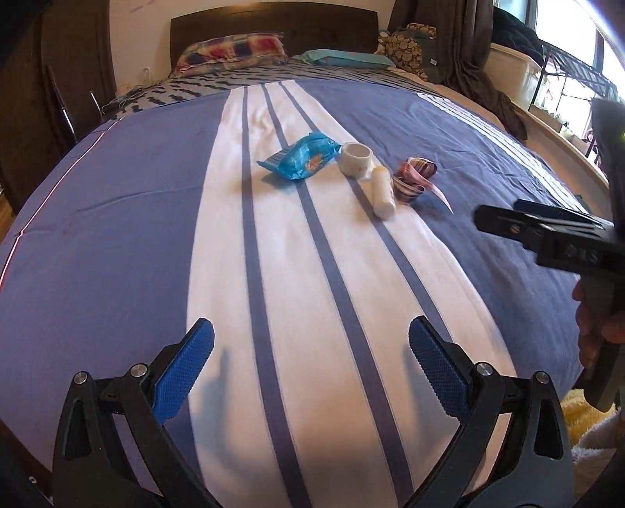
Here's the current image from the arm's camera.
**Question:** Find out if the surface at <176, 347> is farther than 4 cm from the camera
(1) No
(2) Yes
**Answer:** 2

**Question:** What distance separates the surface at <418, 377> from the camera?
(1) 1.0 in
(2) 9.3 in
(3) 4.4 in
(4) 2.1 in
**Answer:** 3

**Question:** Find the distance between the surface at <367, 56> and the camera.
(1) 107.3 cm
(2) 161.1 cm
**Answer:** 1

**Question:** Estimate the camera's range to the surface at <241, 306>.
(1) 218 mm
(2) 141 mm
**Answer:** 2

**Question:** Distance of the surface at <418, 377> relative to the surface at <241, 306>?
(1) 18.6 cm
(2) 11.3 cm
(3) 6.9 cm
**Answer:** 2

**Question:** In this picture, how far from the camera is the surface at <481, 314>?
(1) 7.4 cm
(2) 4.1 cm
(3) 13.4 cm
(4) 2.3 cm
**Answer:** 3

